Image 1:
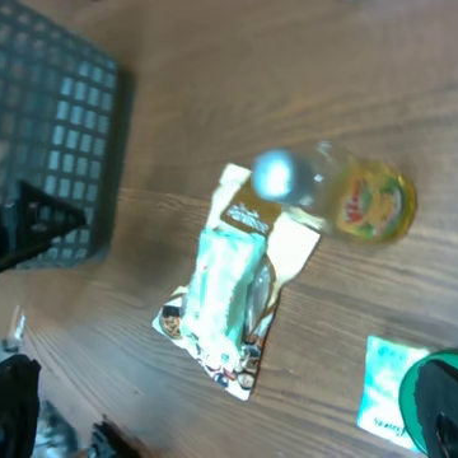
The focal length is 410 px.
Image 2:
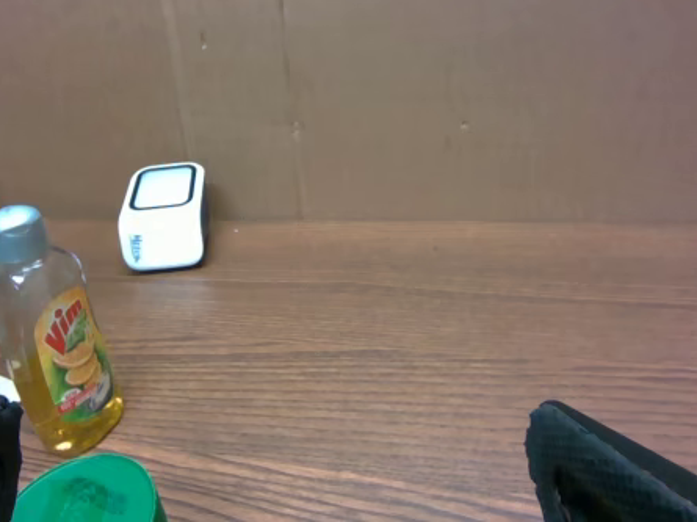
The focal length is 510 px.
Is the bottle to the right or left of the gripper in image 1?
Right

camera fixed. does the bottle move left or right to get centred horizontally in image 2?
Right

